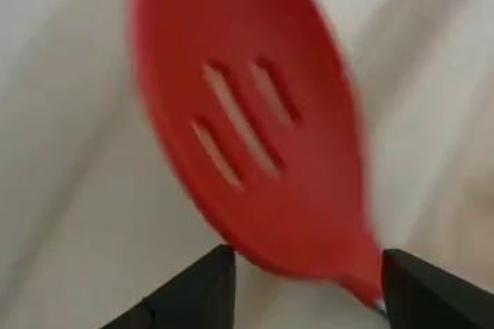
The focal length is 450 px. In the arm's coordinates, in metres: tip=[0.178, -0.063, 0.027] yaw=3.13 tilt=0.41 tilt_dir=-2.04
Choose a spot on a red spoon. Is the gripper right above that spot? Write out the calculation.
Red spoon: at (245, 84)
Going straight down, the gripper lands at: (299, 256)
Error right in the image ≈ -0.015 m
Error up in the image ≈ 0.045 m
Image right, in the arm's axes = (cos(yaw), sin(yaw)) = (cos(3.13), sin(3.13)) = (-1.000, 0.012)
Image up, in the arm's axes = (-sin(yaw), cos(yaw)) = (-0.012, -1.000)
Move = error right × image right + error up × image up = -0.015 × (-1.000, 0.012) + 0.045 × (-0.012, -1.000) = (0.014, -0.045) m
Goal = tip + move = (0.178, -0.063) + (0.014, -0.045) = (0.192, -0.108) m
Length of the move = √(0.014² + (-0.045)²) = 0.047 m
Lined up (within 0.02 m)? 0.047 ≥ 0.02, so no
